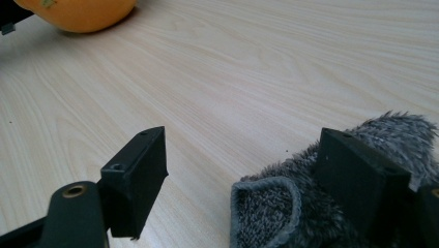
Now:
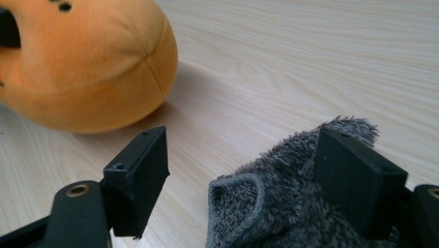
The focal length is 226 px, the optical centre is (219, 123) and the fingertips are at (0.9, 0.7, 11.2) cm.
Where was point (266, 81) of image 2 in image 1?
[291, 69]
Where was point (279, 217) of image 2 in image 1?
[318, 231]
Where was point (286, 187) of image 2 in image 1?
[321, 193]
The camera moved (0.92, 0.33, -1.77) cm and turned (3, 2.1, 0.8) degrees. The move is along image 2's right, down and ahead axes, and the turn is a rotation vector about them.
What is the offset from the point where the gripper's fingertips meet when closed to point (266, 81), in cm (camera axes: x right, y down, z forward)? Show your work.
Match in image 1: (291, 69)
Lens distortion: small
Corrected for the turn = (291, 69) rotated by (-3, -2.1, -0.8) degrees = (281, 81)
Shift in x = 281 - 266 = 15 px
Pixels from centre = 281 - 219 = 62 px
Depth = (focal length · move right - pixels from centre · move ahead) / shift = (226 · 0.92 - 62 · (-1.77)) / 15 = (207.92 - (-109.74)) / 15 = 317.66 / 15 = 21.2 cm
Right of the camera = (x - centre x) · depth / focal length = (266 - 219) · 21.2 / 226 = 4.4 cm
Down from the camera = (y - centre y) · depth / focal length = (81 - 123) · 21.2 / 226 = -3.9 cm
Offset = (right, down, depth) - fingertips = (4.4, -3.9, 21.2) - (0.9, 0.7, 11.2) = (3.5, -4.6, 10.0) cm
Would closing now pinch that exact spot? no
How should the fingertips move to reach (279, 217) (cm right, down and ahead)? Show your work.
Match in image 1: (318, 231)
Lens distortion: small
Corrected for the turn = (318, 231) rotated by (-3, -2.1, -0.8) degrees = (312, 243)
Shift in x = 312 - 279 = 33 px
Pixels from centre = 312 - 219 = 93 px
Depth = (focal length · move right - pixels from centre · move ahead) / shift = (226 · 0.92 - 93 · (-1.77)) / 33 = (207.92 - (-164.61)) / 33 = 372.53 / 33 = 11.3 cm
Right of the camera = (x - centre x) · depth / focal length = (279 - 219) · 11.3 / 226 = 3.0 cm
Down from the camera = (y - centre y) · depth / focal length = (217 - 123) · 11.3 / 226 = 4.7 cm
Offset = (right, down, depth) - fingertips = (3.0, 4.7, 11.3) - (0.9, 0.7, 11.2) = (2.1, 4.0, 0.1) cm
Would closing now pinch that exact spot? no
